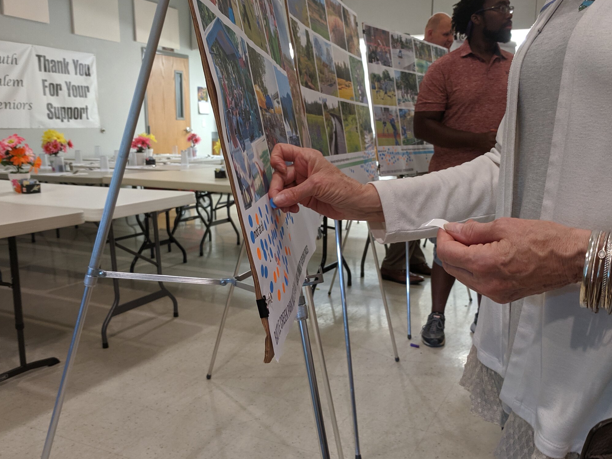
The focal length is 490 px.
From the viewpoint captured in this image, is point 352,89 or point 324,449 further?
point 352,89

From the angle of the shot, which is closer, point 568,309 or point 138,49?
point 568,309

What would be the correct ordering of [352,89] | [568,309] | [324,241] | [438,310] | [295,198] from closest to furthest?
[568,309] → [295,198] → [352,89] → [438,310] → [324,241]

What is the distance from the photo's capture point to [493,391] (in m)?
0.92

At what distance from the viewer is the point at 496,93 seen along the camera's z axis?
239cm

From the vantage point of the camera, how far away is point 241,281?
1.16 metres

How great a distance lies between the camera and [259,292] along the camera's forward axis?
0.64 metres

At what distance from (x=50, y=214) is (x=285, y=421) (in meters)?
1.38

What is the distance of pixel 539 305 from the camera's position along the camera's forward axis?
754 mm

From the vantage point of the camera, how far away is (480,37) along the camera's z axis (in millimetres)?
2413

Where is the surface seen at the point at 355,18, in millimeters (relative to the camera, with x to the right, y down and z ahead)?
(239, -1010, 2387)

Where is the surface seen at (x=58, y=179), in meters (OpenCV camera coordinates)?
(-2.11, -0.42, 4.29)

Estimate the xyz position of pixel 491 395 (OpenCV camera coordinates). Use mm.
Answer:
(357, 321, 929)

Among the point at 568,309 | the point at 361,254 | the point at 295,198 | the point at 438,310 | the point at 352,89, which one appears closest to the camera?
the point at 568,309

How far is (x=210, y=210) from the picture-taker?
720 cm

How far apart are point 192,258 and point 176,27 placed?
641cm

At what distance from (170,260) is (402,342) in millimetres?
2492

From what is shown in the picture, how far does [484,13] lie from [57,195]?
8.29ft

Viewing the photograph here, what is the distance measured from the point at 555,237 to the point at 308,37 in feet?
4.16

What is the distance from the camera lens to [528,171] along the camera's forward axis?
80 centimetres

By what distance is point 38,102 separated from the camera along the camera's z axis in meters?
7.10

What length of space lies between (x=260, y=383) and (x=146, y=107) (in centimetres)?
762

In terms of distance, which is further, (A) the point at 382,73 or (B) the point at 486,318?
(A) the point at 382,73
